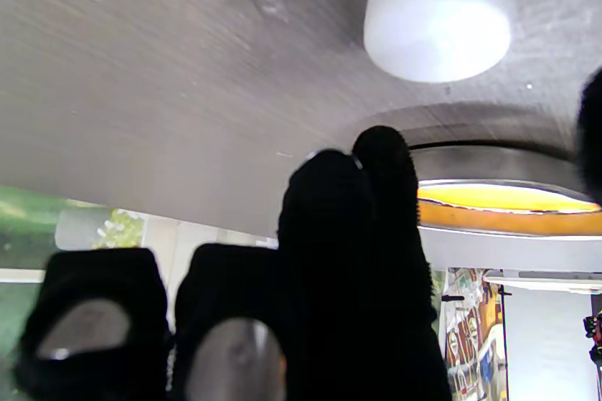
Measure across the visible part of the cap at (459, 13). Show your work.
True size ≈ 3.0 cm
Endpoints: (365, 13), (516, 13)
Apparent size = 516 - 365 = 151 px
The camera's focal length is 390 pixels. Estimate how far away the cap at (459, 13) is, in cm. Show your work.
Depth = focal length * true size / apparent size = 390 * 3.0 / 151 = 7.7 cm
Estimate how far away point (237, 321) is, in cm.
6.9
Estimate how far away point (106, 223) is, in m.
0.449
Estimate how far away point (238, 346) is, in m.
0.068
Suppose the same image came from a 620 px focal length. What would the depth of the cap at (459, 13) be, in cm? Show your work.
Depth = focal length * true size / apparent size = 620 * 3.0 / 151 = 12.3 cm
